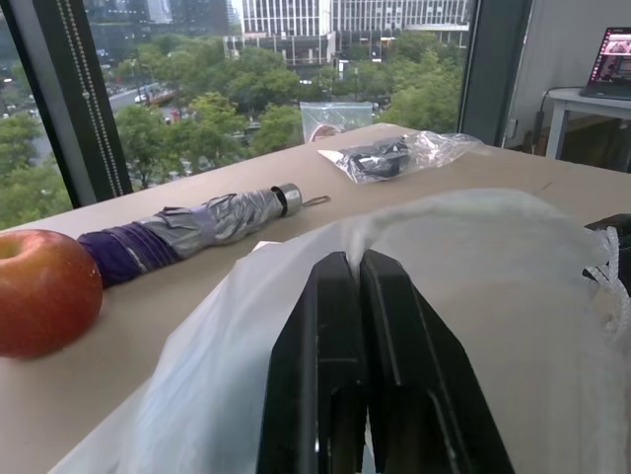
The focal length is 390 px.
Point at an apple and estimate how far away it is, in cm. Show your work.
Position in the image: (51, 286)
Edges: (51, 231), (51, 352)
Size in pixels = 352 - 231 = 121 px
True size: about 8.0 cm
Depth = focal length * true size / size in pixels = 390 * 8.0 / 121 = 25.8 cm
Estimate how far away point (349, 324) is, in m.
0.067
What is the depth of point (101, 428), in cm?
19.9
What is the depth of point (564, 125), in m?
1.108
